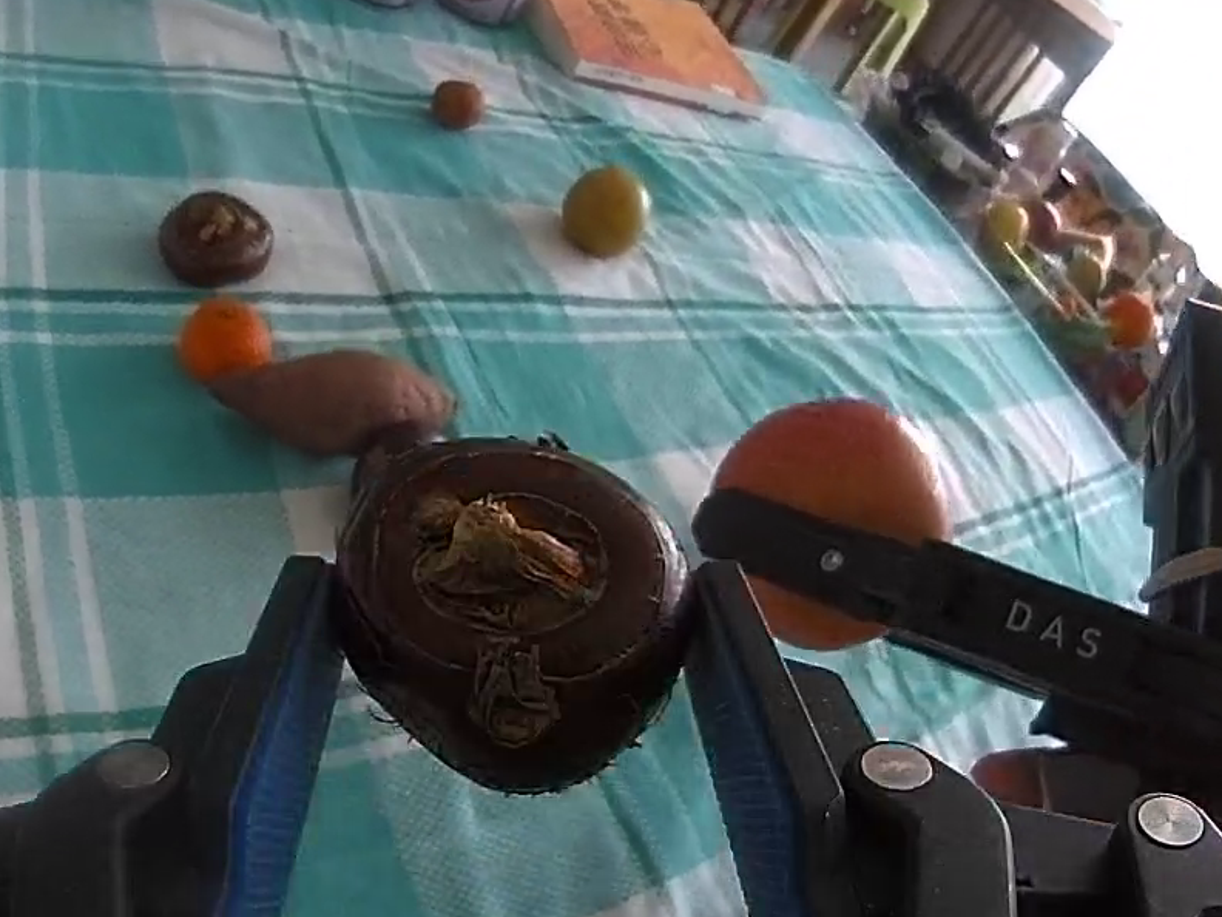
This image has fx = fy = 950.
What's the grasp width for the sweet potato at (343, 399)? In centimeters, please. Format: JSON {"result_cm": 3.8}
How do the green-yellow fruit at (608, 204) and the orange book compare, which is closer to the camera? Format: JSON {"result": "green-yellow fruit"}
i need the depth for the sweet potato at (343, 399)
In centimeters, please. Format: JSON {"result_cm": 33.8}
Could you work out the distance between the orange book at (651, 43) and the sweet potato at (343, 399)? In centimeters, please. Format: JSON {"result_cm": 51.4}
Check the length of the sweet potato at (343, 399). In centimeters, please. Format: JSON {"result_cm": 7.2}
